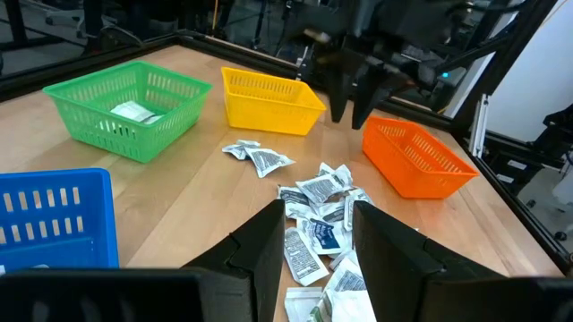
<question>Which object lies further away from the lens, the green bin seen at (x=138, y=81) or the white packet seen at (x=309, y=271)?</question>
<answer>the green bin</answer>
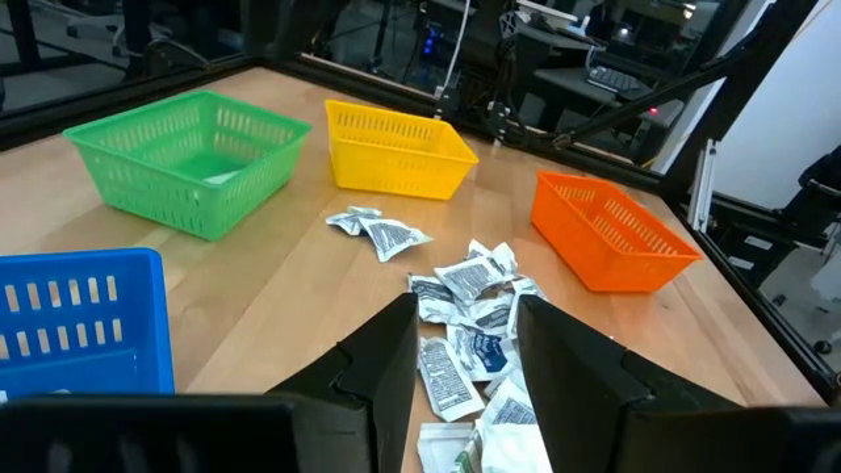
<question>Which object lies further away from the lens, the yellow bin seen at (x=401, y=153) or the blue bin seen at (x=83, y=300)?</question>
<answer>the yellow bin</answer>
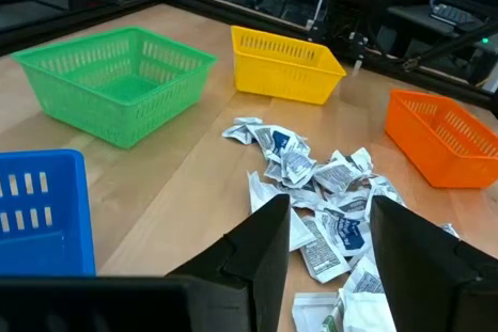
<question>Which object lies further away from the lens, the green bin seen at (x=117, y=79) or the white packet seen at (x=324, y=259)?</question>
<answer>the green bin</answer>
